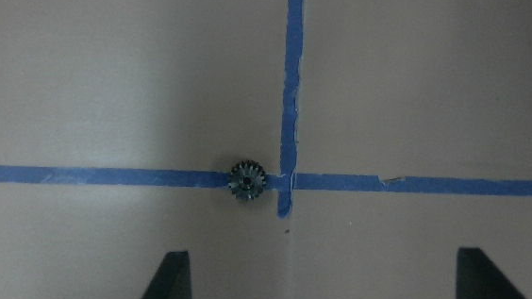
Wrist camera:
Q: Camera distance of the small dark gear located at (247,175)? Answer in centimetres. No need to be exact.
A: The small dark gear located at (247,175) is at a depth of 25 cm.
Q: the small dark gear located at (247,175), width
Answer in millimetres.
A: The small dark gear located at (247,175) has a width of 21 mm.
